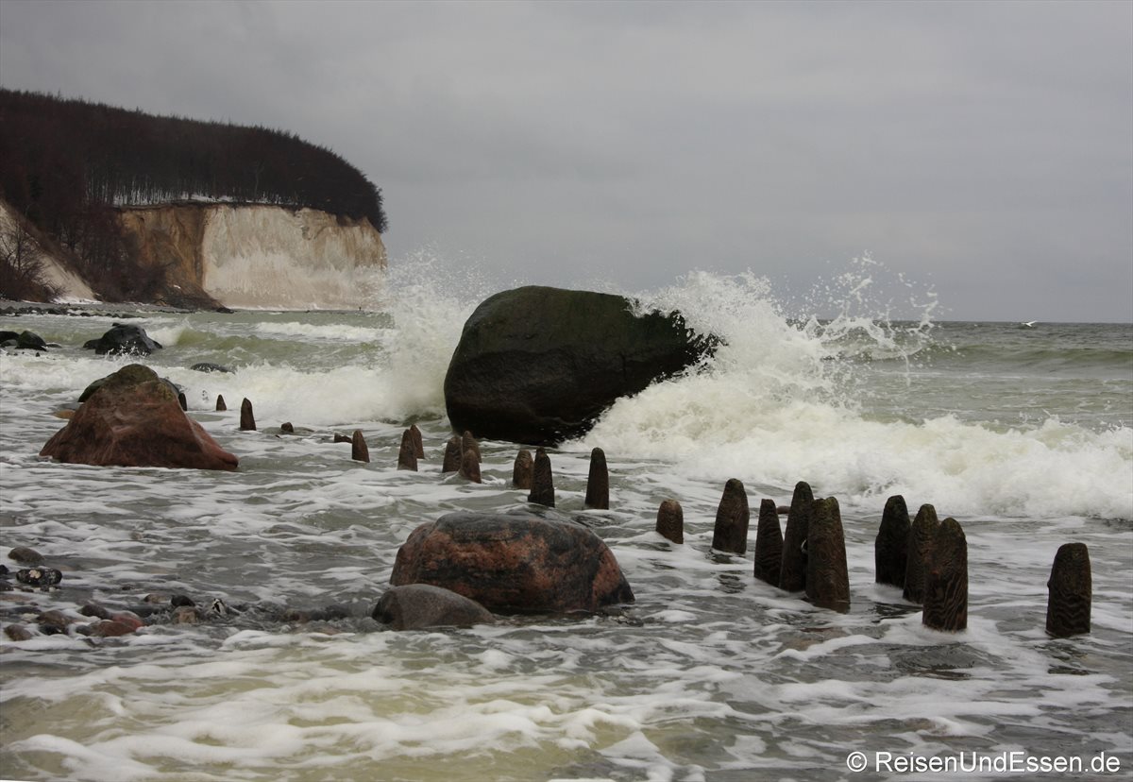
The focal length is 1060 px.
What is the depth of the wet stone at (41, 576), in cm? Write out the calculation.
Edges: (15, 573), (61, 581)
Actual size: about 23.2 cm
Apparent size = sqrt((61 - 15)^2 + (581 - 573)^2) = 47 px
Distance from the camera = focal length * actual size / apparent size = 1060 * 23.2 / 47 = 523.2 cm
